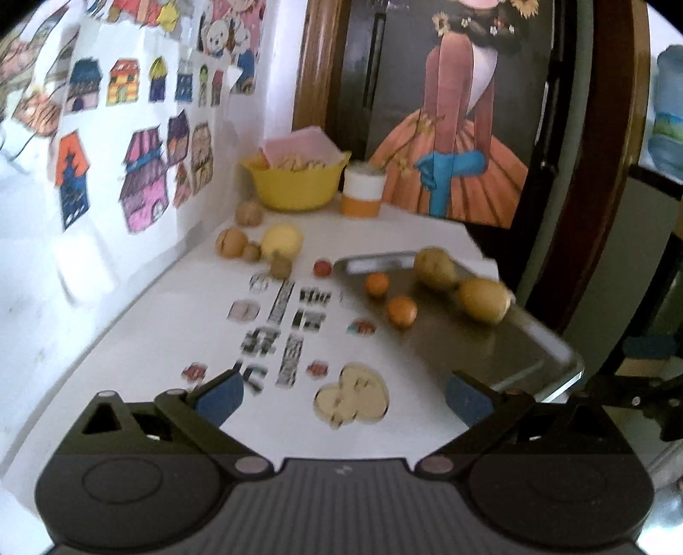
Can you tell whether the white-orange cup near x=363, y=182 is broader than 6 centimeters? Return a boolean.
True

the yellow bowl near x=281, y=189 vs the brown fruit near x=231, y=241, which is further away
The yellow bowl

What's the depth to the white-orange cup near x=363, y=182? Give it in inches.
22.2 inches

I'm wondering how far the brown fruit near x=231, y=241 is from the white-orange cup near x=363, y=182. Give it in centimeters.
28.2 centimeters

